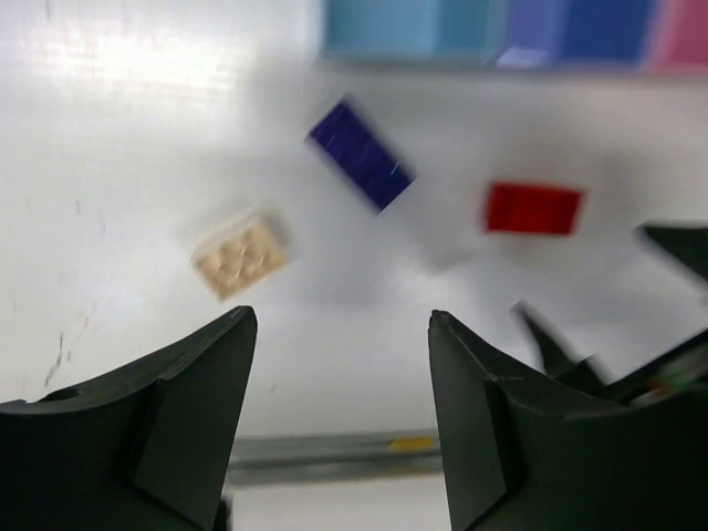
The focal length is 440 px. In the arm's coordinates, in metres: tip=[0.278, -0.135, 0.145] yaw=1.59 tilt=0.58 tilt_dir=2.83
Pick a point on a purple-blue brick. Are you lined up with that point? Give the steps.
Purple-blue brick: pixel (343, 135)
Going straight down, the gripper lands at: (300, 226)
Error right in the image ~ 0.025 m
Error up in the image ~ 0.056 m
Image right, in the arm's axes = (cos(yaw), sin(yaw)) = (cos(1.59), sin(1.59)) = (-0.019, 1.000)
Image up, in the arm's axes = (-sin(yaw), cos(yaw)) = (-1.000, -0.019)
Move = error right * image right + error up * image up = 0.025 * (-0.019, 1.000) + 0.056 * (-1.000, -0.019) = (-0.056, 0.024) m
Goal = tip + move = (0.278, -0.135) + (-0.056, 0.024) = (0.222, -0.111) m
Distance to move = sqrt((-0.056)**2 + 0.024**2) = 0.061 m
Lined up (within 0.02 m)? 0.061 >= 0.02, so no
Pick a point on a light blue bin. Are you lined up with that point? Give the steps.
Light blue bin: pixel (379, 30)
Going straight down, the gripper lands at: (300, 226)
Error right in the image ~ 0.045 m
Error up in the image ~ 0.110 m
Image right, in the arm's axes = (cos(yaw), sin(yaw)) = (cos(1.59), sin(1.59)) = (-0.019, 1.000)
Image up, in the arm's axes = (-sin(yaw), cos(yaw)) = (-1.000, -0.019)
Move = error right * image right + error up * image up = 0.045 * (-0.019, 1.000) + 0.110 * (-1.000, -0.019) = (-0.111, 0.043) m
Goal = tip + move = (0.278, -0.135) + (-0.111, 0.043) = (0.167, -0.092) m
Distance to move = sqrt((-0.111)**2 + 0.043**2) = 0.119 m
Lined up (within 0.02 m)? 0.119 >= 0.02, so no
